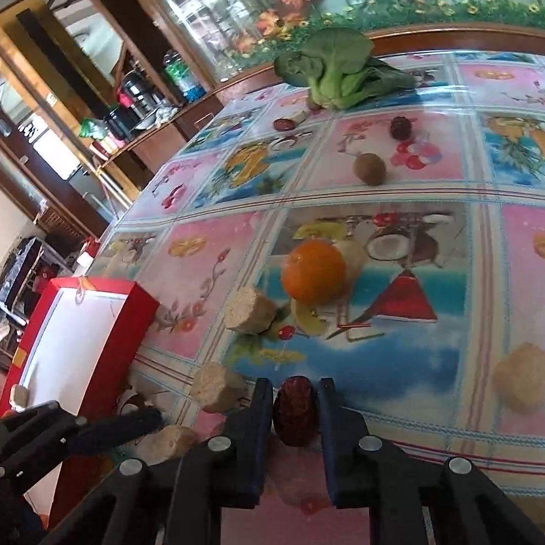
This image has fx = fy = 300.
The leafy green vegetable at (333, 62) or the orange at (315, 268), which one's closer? orange
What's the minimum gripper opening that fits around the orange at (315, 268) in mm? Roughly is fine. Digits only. 30
